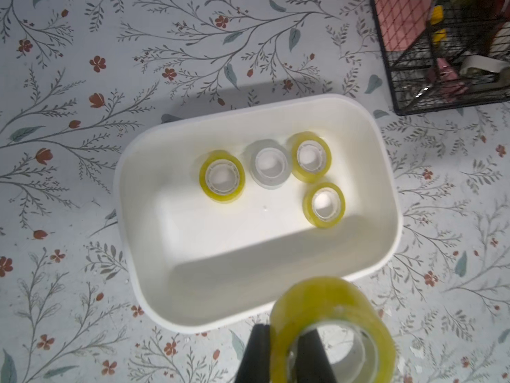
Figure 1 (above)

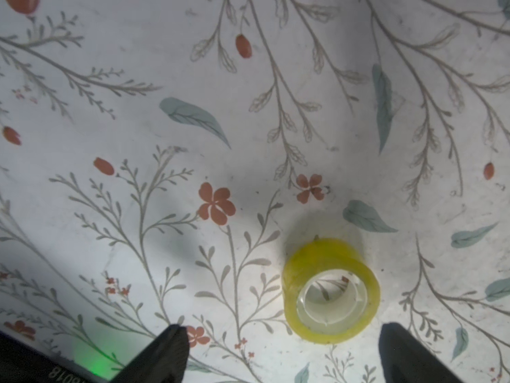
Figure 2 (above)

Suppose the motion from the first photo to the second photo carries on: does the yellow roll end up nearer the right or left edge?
right
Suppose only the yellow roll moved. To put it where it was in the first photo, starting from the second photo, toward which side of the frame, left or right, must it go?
left
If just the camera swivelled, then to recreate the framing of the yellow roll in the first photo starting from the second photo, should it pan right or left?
right
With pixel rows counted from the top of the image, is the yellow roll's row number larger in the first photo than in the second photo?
no
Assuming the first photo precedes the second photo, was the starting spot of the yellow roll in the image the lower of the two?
no
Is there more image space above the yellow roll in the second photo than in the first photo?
yes
